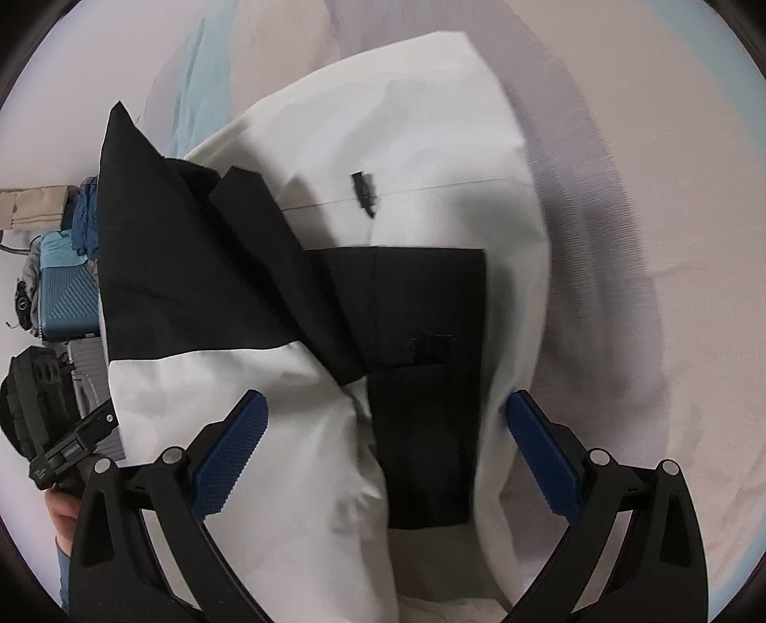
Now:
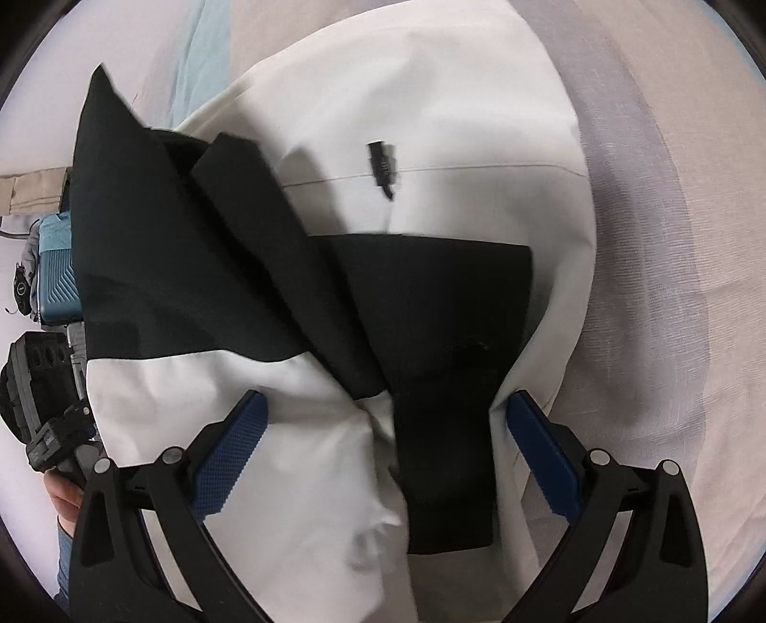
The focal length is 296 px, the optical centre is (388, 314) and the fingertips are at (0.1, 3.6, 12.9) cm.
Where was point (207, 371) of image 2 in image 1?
[212, 365]
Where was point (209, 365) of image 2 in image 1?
[214, 360]
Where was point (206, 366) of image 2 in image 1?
[211, 361]
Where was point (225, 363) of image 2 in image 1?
[228, 358]
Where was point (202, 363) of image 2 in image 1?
[208, 359]
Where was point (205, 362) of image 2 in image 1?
[211, 358]
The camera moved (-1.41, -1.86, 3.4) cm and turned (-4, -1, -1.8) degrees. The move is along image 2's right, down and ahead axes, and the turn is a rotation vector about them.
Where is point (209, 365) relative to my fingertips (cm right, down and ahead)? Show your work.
In image 1: (214, 360)
Lens distortion: too large to triangulate
Depth by eye: about 14.1 cm
Right of the camera: about -10.0 cm
Down from the camera: about 2.9 cm
From the fingertips = (right, down, depth) - fingertips = (-10.0, 2.9, 14.1) - (0.1, 3.6, 12.9) = (-10.1, -0.7, 1.2) cm
Is that point where the fingertips would close? no
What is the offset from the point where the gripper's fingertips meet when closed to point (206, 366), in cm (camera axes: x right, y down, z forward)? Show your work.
In image 1: (211, 361)
Lens distortion: too large to triangulate
Depth by eye: about 14.1 cm
Right of the camera: about -10.3 cm
Down from the camera: about 2.9 cm
From the fingertips = (right, down, depth) - fingertips = (-10.3, 2.9, 14.1) - (0.1, 3.6, 12.9) = (-10.4, -0.7, 1.2) cm
Is that point where the fingertips would close? no
